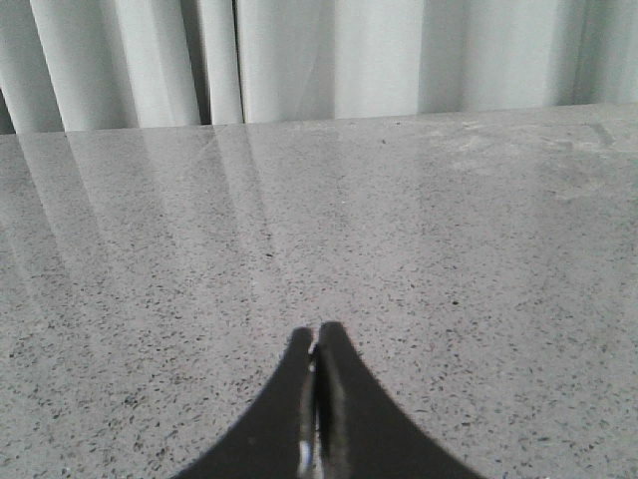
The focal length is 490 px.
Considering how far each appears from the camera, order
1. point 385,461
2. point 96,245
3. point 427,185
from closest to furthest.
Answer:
point 385,461 → point 96,245 → point 427,185

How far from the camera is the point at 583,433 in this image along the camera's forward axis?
7.43 inches

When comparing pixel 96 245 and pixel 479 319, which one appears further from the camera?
pixel 96 245

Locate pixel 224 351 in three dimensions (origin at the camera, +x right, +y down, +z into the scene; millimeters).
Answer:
(-45, 62, 246)

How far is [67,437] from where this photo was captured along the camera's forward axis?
205 mm

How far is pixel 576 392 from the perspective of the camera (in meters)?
0.21

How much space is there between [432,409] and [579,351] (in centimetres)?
8.0

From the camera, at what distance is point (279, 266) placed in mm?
316

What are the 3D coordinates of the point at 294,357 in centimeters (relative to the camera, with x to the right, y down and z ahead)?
(-0.4, 2.5, 9.6)

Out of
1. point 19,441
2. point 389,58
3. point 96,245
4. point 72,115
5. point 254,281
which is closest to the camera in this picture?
point 19,441

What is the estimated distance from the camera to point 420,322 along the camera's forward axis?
0.26 meters

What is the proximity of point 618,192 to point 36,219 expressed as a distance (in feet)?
1.54

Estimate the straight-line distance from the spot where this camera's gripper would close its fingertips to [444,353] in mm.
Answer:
133

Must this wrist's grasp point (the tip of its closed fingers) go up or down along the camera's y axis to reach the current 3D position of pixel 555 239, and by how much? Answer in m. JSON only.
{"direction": "up", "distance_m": 0.024}

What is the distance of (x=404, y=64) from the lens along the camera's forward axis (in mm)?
609

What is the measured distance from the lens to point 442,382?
8.53 inches

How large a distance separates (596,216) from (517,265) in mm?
97

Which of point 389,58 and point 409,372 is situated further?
point 389,58

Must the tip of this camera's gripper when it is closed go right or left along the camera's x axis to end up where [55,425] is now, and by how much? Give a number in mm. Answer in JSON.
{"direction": "left", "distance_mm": 114}

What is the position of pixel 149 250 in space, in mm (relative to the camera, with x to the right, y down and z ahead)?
(-118, 16, 349)

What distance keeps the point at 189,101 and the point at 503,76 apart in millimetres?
405

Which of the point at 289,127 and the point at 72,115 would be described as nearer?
the point at 289,127

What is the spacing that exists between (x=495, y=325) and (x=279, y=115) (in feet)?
1.56

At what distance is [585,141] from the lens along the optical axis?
19.43 inches

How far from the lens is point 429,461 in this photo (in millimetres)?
63

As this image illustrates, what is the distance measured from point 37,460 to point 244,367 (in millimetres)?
89

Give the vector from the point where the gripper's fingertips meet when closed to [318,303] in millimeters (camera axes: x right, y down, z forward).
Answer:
(-1, 11, 160)
